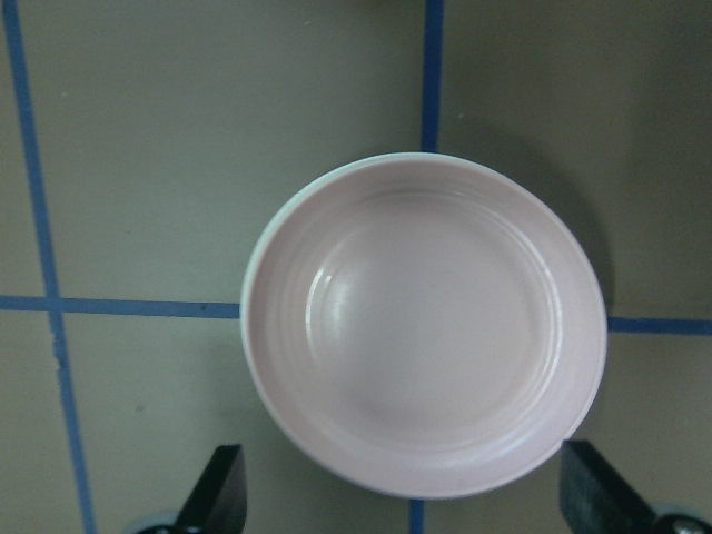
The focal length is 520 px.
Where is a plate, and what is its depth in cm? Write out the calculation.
Position in the image: (424, 325)
Edges: (241, 325), (605, 325)
Apparent span = 605 − 241 = 364 px
Actual span ≈ 20.5 cm
Distance = focal length × actual span / apparent span = 520 × 20.5 / 364 = 29.3 cm
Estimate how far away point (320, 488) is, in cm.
36.1
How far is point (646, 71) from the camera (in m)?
0.281
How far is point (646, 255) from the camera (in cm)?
30.4
